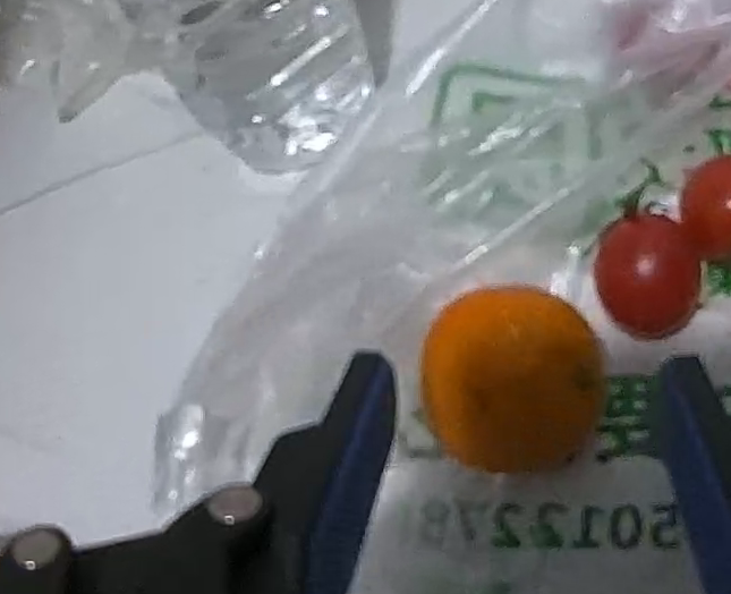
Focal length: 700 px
Prompt: The orange at (511, 393) is it farther from camera than the surface at (69, 410)? Return JSON.
Response: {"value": false}

Prompt: Estimate, in the real 3D scene, the distance from the orange at (511, 393) to the surface at (466, 424). In centimeters, please. Return JSON.
Response: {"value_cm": 1.1}

Prompt: Looking at this photo, what's the depth of the surface at (466, 424), in centimeters? Return JSON.
Response: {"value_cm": 13.5}

Prompt: Please compute the straight-line distance between the surface at (727, 341) and the surface at (103, 202). In centimeters, please. Return JSON.
Response: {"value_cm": 23.9}

